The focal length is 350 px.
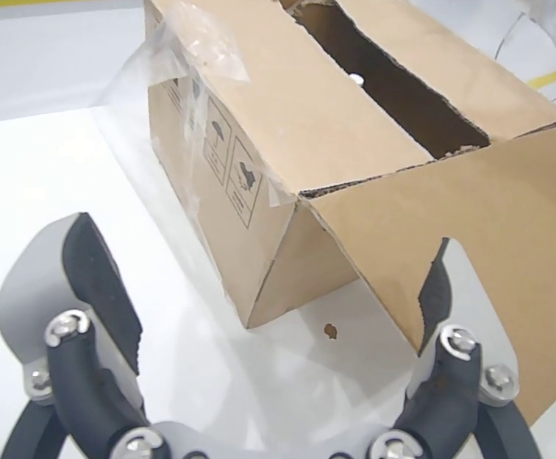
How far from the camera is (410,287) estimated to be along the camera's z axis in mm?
149

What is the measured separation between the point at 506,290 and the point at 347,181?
0.303 feet

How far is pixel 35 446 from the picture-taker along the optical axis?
6.8cm

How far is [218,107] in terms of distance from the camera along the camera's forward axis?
0.210m

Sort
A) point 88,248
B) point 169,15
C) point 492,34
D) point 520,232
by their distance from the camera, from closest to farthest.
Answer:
point 88,248
point 520,232
point 169,15
point 492,34

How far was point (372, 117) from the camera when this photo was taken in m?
0.235

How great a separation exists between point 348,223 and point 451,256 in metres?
0.050

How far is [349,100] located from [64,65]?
159.5 cm

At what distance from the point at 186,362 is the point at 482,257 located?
0.210 metres

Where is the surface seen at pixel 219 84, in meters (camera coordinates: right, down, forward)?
(-0.036, -0.089, 0.212)

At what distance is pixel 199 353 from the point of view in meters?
0.270

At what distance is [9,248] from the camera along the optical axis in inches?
10.94

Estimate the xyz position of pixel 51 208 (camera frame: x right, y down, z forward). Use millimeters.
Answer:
(-208, -19, 310)

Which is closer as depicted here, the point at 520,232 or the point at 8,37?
the point at 520,232

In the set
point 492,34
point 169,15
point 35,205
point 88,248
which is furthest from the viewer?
point 492,34

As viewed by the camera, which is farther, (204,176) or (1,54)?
(1,54)

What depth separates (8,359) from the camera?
0.233m

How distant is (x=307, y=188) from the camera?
0.579ft

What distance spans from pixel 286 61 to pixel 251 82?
0.149 ft

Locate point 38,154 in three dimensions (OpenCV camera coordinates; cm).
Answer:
(-24.4, -7.6, 34.1)

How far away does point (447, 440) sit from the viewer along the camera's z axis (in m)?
0.066

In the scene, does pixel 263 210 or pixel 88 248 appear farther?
pixel 263 210

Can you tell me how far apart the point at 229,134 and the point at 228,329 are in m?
0.159
